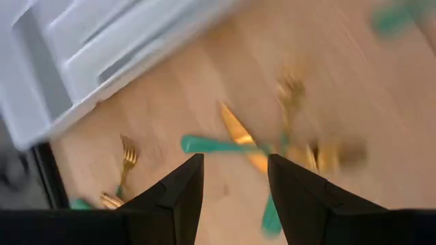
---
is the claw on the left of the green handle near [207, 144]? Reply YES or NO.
NO

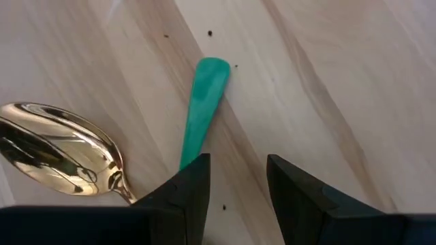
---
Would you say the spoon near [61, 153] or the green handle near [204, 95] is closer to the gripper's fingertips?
The green handle

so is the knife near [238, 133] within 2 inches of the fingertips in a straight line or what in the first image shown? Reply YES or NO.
NO

